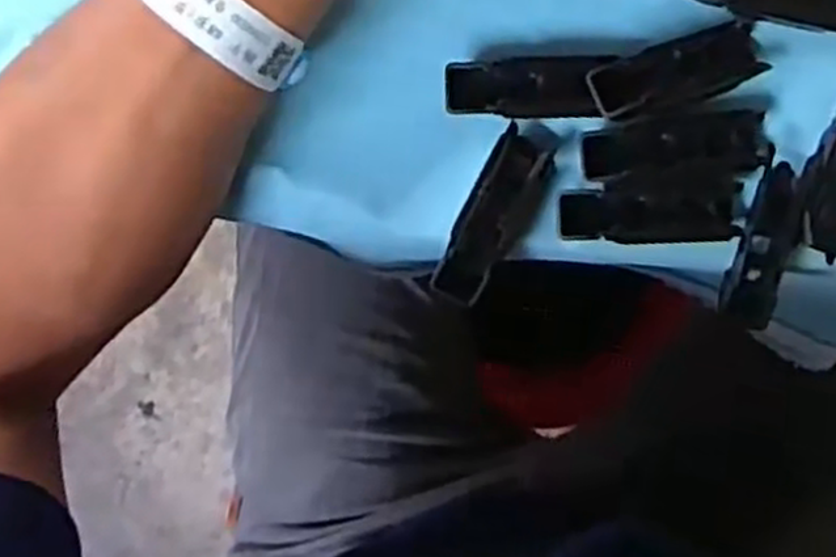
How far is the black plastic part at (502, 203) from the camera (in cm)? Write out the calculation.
Endpoints: (544, 127), (450, 299)
Real span ~ 7.2 cm
Apparent span = sqrt((544 - 450)**2 + (299 - 127)**2) = 196 px
Focal length ~ 960 px
Distance from the camera = focal length * real span / apparent span = 960 * 7.2 / 196 = 35.3 cm
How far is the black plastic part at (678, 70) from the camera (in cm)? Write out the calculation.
Endpoints: (594, 101), (758, 48)
Real span ~ 6.2 cm
Apparent span = sqrt((758 - 594)**2 + (101 - 48)**2) = 172 px
Distance from the camera = focal length * real span / apparent span = 960 * 6.2 / 172 = 34.6 cm
